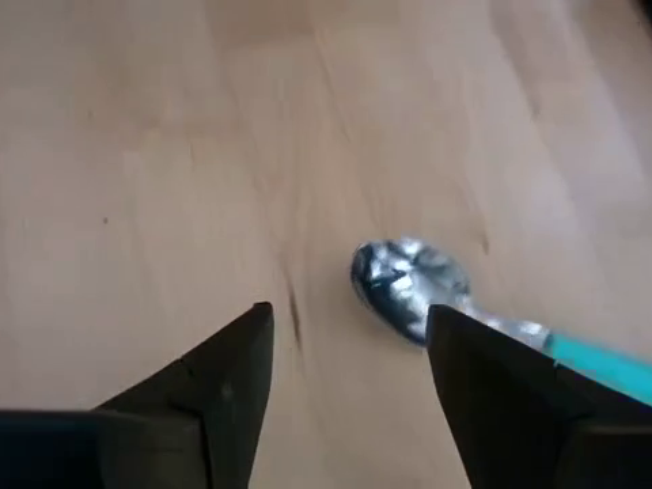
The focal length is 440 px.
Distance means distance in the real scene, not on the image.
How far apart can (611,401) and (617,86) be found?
0.233 meters

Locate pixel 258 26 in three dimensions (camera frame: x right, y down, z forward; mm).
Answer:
(-31, -101, 202)

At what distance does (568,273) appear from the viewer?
19.4 cm

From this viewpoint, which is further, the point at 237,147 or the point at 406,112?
the point at 406,112

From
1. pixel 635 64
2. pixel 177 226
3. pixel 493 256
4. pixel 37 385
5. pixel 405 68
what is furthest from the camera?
pixel 635 64

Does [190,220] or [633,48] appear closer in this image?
[190,220]

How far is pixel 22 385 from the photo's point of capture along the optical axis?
5.29 inches

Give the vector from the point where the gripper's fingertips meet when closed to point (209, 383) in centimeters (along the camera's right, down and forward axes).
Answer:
(-2.1, 0.2, -4.1)

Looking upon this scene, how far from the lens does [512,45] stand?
233 mm

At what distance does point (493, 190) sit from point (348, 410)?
11.5 cm

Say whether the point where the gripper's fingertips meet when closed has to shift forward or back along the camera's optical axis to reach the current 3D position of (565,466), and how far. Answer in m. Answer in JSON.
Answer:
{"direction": "back", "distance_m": 0.049}

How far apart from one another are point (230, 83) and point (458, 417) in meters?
0.160

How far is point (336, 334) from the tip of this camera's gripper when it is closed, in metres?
0.054

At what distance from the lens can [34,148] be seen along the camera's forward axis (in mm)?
161

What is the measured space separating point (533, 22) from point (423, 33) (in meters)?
0.066

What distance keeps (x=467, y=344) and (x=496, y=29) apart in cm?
20.7

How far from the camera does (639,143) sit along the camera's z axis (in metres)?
0.230

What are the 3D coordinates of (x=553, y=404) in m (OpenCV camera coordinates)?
(0.032, 0.022, 0.063)

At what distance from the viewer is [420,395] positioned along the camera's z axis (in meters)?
0.161

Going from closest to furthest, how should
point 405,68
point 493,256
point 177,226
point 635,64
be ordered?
1. point 177,226
2. point 493,256
3. point 405,68
4. point 635,64

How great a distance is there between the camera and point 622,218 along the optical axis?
0.212m

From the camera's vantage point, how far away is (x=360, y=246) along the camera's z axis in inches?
6.92

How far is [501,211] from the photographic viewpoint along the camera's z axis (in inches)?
7.79

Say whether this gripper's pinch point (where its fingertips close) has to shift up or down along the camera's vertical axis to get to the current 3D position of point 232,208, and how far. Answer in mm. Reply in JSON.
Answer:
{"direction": "up", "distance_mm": 34}

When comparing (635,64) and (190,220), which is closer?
(190,220)

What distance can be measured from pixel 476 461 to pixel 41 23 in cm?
22.3

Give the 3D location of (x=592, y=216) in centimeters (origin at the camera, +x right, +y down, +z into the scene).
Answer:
(12.2, -1.3, 20.9)
